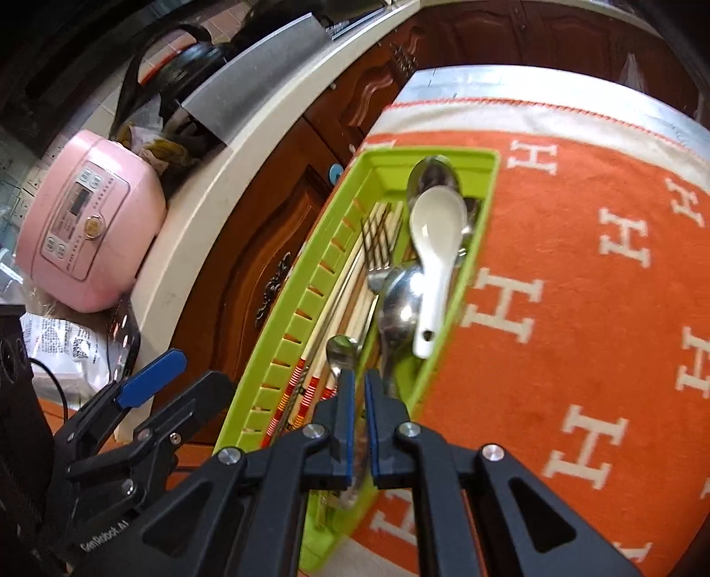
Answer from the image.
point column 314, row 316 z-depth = 8in
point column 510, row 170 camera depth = 7in
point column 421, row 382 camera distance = 5in
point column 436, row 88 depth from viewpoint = 11in
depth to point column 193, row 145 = 12in
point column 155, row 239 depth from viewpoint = 11in
